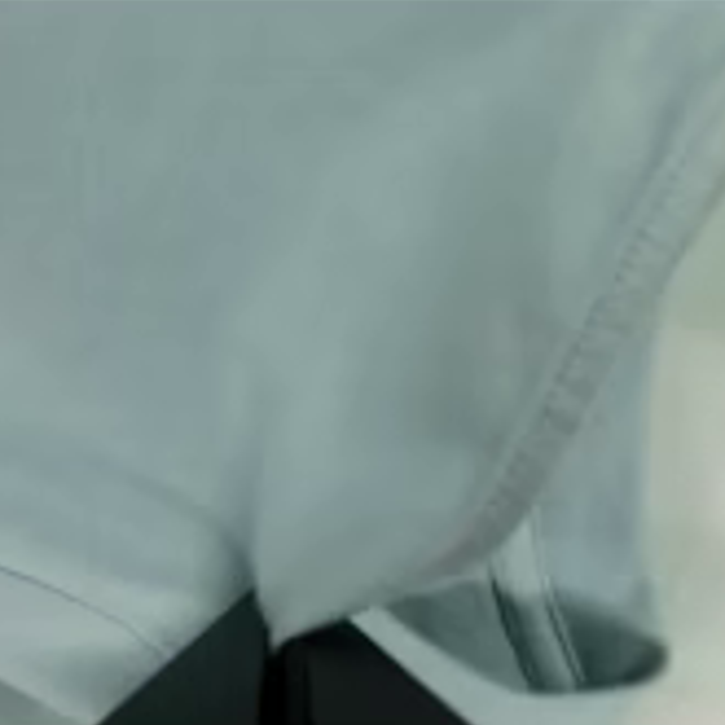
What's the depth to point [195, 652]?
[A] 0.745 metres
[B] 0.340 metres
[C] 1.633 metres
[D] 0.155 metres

D

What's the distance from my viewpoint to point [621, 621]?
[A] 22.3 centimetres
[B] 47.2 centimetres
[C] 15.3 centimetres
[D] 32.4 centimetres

A

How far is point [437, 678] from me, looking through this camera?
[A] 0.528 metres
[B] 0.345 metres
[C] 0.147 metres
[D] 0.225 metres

D

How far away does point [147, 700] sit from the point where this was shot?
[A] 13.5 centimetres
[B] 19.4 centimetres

A

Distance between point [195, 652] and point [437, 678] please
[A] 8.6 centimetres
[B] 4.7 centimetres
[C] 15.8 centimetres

A

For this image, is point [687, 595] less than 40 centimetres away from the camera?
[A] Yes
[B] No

A

